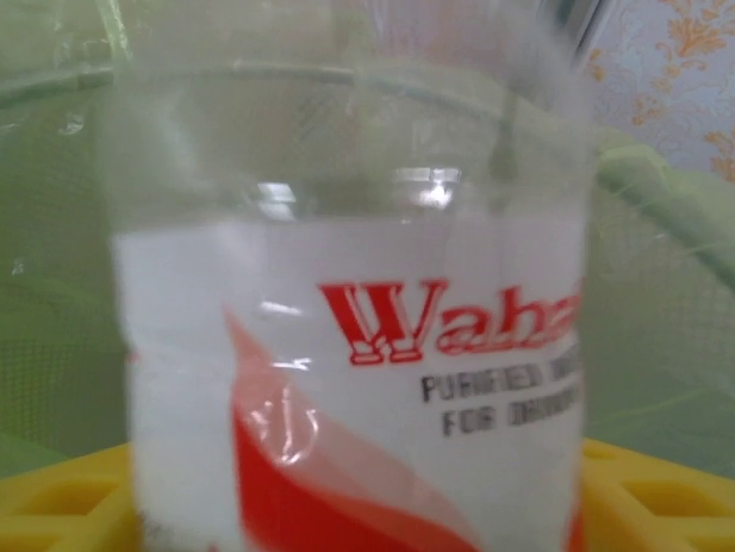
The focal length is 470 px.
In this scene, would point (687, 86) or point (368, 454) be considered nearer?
point (368, 454)

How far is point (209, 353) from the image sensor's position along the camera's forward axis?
58mm

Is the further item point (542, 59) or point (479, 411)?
point (542, 59)

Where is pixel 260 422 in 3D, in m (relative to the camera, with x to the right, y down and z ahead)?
(-0.012, 0.017, 0.054)

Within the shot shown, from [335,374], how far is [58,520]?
4.2 centimetres

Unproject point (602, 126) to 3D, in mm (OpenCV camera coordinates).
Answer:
(182, -115, 363)

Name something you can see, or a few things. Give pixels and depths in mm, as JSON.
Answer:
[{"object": "red-and-white label", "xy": [343, 384], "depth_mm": 55}]

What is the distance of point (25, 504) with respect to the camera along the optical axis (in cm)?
6.2

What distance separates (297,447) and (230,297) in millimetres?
20

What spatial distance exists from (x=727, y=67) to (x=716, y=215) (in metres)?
0.102

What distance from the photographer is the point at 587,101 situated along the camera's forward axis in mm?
360

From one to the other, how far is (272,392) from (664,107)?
36.9cm

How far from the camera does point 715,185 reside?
1.075 ft

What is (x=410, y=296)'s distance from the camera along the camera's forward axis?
2.28 inches

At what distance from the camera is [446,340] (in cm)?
5.8

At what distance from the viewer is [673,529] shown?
0.058 meters

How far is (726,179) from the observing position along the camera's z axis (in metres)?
0.320

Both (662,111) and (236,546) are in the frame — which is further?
(662,111)
